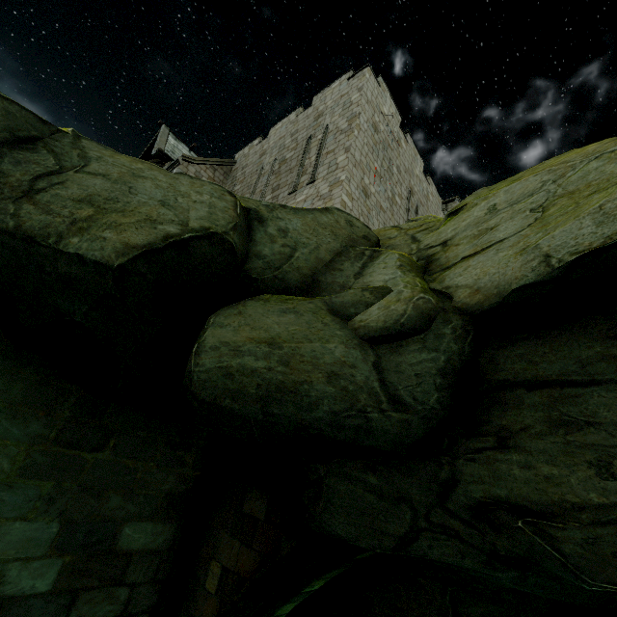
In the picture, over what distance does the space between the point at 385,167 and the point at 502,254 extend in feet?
37.2

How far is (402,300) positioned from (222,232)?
2495 millimetres

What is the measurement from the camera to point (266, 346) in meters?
3.70

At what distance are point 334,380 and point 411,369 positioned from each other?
0.95m

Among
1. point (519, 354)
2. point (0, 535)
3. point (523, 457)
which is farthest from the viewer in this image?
point (0, 535)

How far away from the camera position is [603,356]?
3143 millimetres

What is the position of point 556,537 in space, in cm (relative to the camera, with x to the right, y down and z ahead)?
(240, 221, 298)

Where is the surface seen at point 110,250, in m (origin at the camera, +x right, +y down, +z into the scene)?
(-2.22, -0.65, 3.46)

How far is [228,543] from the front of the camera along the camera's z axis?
544 centimetres

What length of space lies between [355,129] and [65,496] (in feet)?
43.0

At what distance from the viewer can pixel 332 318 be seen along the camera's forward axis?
4207 mm

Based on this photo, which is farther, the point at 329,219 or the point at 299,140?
the point at 299,140

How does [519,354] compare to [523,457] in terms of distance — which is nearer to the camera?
[523,457]

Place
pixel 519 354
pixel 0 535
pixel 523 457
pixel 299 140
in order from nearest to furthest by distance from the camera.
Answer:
pixel 523 457
pixel 519 354
pixel 0 535
pixel 299 140

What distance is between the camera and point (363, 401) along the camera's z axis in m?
3.61

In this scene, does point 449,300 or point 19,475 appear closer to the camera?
point 449,300

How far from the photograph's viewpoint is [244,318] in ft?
13.0

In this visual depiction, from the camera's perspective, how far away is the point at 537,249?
10.3ft

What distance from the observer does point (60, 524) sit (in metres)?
4.51

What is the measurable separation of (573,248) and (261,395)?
3411 millimetres

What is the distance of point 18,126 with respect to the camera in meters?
3.79

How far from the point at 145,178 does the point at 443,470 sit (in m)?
5.29

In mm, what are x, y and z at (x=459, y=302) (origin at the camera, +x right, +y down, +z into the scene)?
(1862, -77, 3807)
